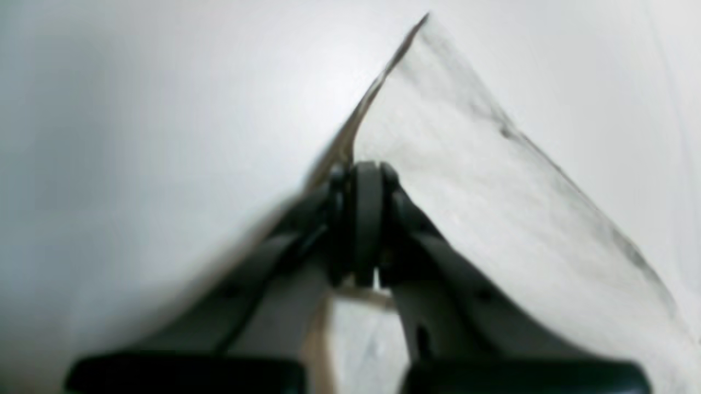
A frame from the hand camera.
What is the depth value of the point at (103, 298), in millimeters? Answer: Roughly 101 millimeters.
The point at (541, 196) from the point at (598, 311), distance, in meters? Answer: Roughly 0.089 meters.
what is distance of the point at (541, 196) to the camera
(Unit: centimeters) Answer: Roughly 18.4 centimeters.
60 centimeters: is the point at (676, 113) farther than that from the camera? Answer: No.
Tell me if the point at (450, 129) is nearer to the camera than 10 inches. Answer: Yes.
